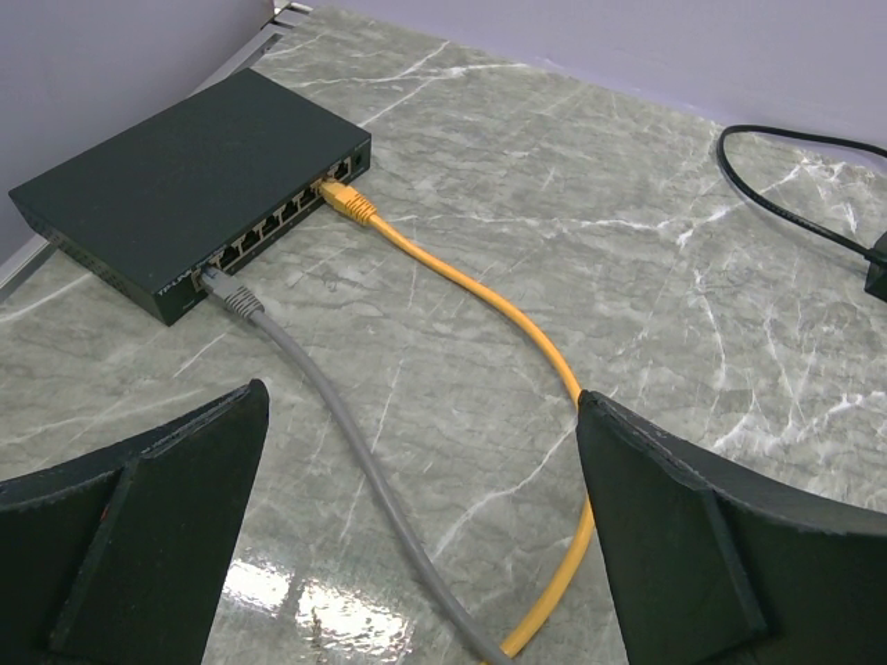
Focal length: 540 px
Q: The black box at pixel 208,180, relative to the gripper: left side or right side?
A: left
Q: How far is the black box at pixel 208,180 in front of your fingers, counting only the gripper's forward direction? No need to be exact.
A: 6 inches
